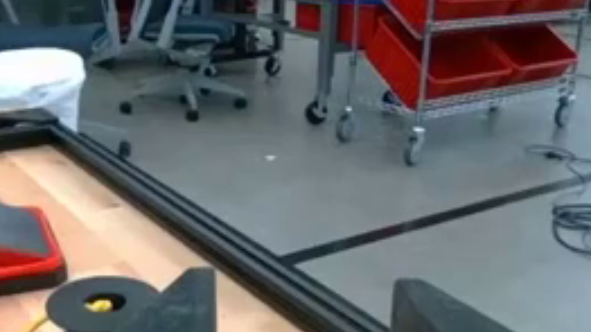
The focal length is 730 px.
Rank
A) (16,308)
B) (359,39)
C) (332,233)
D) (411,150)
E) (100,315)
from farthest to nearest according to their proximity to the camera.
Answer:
(359,39) → (411,150) → (332,233) → (16,308) → (100,315)

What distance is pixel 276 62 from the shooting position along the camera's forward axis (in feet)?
15.417

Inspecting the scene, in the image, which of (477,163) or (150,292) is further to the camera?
(477,163)

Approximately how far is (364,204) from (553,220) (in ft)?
2.179

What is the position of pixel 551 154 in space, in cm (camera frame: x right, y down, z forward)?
(114.1, -4.9, 337.9)

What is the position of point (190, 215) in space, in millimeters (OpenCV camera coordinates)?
(-87, 41, 595)

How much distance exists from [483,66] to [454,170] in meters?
0.573

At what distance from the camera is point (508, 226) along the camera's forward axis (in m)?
2.594

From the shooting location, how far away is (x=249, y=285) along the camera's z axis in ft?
1.688

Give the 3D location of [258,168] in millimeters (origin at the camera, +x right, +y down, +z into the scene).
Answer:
(-161, 11, 3024)

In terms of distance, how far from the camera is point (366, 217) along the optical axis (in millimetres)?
2590

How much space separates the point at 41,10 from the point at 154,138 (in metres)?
0.752

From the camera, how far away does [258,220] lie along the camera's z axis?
251.7cm

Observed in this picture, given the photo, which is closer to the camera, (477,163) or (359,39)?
(477,163)

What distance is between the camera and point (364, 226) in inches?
99.35

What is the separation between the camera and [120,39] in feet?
12.043

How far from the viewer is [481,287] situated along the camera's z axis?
84.38 inches

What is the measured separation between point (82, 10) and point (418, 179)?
5.052ft

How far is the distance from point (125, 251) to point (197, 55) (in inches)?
131.43

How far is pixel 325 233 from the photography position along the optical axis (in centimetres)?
244.4

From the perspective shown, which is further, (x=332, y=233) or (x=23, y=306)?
(x=332, y=233)

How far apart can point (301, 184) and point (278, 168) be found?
0.638 ft

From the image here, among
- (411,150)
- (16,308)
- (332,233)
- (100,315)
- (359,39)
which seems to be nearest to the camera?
(100,315)
